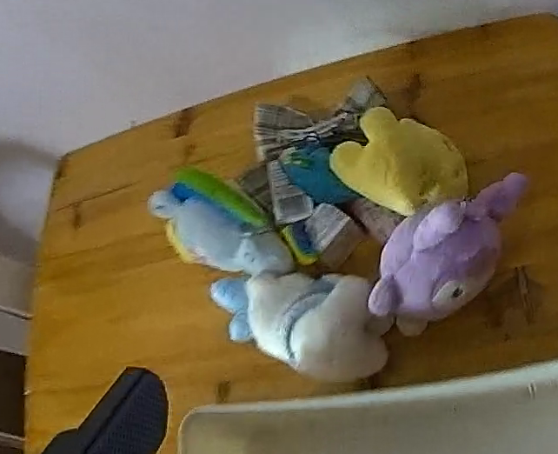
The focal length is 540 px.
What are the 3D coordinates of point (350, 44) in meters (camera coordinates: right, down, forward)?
(0.071, -0.188, 0.528)

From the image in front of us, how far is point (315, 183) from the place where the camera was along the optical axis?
467mm

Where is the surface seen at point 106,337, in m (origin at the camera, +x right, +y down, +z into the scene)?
(-0.182, 0.115, 0.528)

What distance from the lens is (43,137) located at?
0.676 m

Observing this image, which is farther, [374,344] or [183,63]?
[183,63]

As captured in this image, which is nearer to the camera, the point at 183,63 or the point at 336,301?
the point at 336,301

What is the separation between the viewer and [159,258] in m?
0.536

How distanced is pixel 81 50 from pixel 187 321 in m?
0.313

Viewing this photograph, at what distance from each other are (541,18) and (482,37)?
6.7cm

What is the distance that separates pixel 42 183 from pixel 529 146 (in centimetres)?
67.8

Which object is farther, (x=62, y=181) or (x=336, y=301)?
(x=62, y=181)

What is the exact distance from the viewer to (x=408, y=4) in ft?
1.568

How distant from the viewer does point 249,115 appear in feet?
1.841

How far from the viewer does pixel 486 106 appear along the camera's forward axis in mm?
454

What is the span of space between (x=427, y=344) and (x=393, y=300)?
0.070 m

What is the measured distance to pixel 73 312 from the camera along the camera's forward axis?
0.562 meters

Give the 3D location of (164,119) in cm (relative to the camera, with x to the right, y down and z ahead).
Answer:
(-13.9, -12.5, 62.0)

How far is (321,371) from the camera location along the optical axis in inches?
14.89

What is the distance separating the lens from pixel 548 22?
45.9cm

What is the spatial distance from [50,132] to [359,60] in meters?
0.417

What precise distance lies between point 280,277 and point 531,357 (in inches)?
8.12
